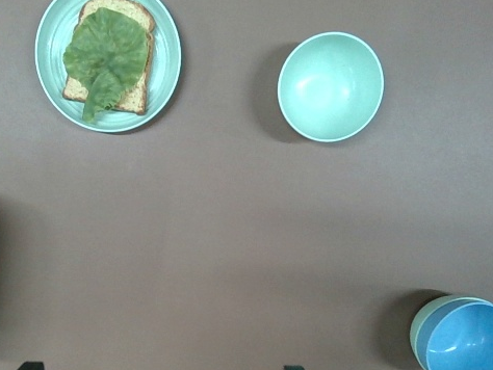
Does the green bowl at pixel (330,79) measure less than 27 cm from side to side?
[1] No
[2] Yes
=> [2]
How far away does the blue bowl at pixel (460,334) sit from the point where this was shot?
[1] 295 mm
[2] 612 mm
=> [2]
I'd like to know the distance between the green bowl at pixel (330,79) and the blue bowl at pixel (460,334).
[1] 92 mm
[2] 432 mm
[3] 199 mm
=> [2]
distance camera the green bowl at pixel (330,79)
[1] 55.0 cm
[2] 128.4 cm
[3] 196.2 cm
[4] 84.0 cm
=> [1]
